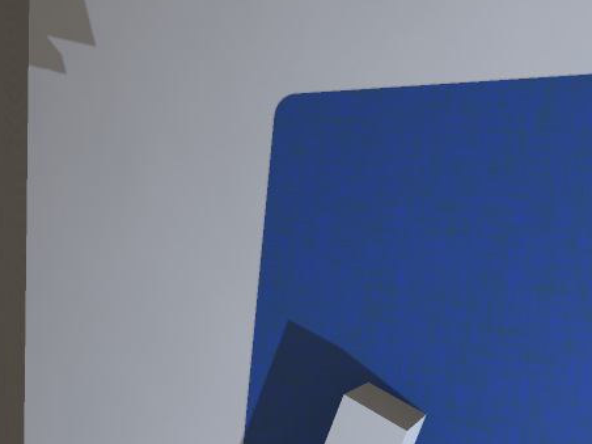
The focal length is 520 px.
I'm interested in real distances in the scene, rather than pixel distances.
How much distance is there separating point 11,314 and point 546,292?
2.021ft

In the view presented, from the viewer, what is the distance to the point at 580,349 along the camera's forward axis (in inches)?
7.34

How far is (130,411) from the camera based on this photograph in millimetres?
293

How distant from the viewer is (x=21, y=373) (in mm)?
635

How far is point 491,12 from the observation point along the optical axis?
0.706 ft

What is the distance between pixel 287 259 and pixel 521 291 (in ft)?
0.354

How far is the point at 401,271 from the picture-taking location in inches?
8.81

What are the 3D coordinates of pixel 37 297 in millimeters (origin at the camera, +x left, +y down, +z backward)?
(160, 47, -340)

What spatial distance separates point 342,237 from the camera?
240 millimetres

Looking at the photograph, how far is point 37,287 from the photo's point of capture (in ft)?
1.119

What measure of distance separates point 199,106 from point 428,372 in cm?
18.2

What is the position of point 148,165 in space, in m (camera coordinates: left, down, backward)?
(0.083, -0.032, -0.305)

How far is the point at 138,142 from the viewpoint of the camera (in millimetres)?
310

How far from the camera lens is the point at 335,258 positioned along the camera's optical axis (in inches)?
9.45

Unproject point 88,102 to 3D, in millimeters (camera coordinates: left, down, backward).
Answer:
(127, -74, -335)
